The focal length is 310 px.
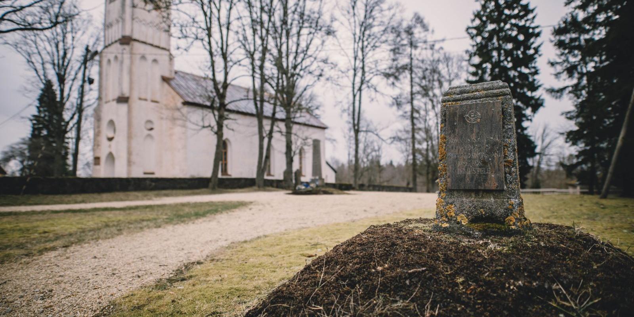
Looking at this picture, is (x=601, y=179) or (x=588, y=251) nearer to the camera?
(x=588, y=251)

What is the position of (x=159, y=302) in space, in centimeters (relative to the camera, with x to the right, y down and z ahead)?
(-160, 146, 315)

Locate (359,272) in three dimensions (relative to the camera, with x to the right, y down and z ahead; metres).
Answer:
(0.35, 0.94, 2.54)

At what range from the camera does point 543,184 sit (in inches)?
1635

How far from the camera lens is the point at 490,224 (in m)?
3.22

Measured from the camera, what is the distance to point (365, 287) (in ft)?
7.85

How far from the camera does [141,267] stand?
14.4 feet

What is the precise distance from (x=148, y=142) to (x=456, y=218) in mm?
24839

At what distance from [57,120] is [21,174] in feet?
20.5

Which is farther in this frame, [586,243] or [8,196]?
[8,196]

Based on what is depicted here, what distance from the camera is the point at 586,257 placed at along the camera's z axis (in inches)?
96.3

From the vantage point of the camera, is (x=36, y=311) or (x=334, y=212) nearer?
(x=36, y=311)

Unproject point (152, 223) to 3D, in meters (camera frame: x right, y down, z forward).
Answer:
(-4.20, 1.66, 7.90)

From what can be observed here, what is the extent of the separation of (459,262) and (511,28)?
20.5 meters

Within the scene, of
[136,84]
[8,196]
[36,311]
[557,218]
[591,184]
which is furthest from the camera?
[136,84]

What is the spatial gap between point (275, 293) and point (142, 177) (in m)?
18.0

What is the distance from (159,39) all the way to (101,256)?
2445 centimetres

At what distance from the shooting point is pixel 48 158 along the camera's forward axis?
2714cm

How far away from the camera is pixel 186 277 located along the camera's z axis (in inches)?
154

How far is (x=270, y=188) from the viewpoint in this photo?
21531mm

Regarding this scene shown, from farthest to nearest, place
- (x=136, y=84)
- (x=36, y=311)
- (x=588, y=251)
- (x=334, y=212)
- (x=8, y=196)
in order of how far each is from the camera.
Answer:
(x=136, y=84) → (x=8, y=196) → (x=334, y=212) → (x=36, y=311) → (x=588, y=251)

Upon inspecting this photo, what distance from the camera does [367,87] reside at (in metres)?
22.6

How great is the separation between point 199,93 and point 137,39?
227 inches
